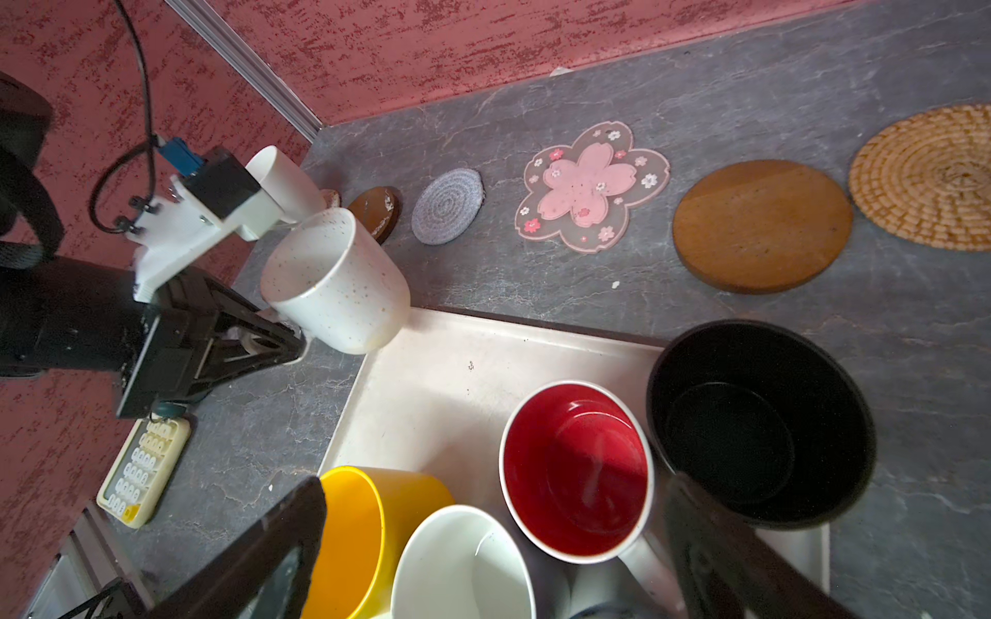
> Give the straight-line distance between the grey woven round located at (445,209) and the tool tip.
38.5 cm from the fingertips.
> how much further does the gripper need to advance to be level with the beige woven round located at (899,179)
19.0 cm along the approach axis.
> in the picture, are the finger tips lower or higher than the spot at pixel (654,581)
In the picture, the finger tips appear higher than the spot at pixel (654,581).
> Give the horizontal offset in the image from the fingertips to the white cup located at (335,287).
Approximately 11.7 cm left.
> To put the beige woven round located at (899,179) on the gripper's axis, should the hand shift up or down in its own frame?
Go up.
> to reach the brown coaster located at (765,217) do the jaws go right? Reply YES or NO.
YES
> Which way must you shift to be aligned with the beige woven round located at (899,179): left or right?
I'd say right.
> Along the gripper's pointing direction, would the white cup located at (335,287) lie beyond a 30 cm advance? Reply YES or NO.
NO
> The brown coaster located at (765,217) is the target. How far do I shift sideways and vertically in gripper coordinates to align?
The gripper should go 20.8 cm right and 2.4 cm up.
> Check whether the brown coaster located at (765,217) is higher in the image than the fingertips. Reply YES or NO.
YES.
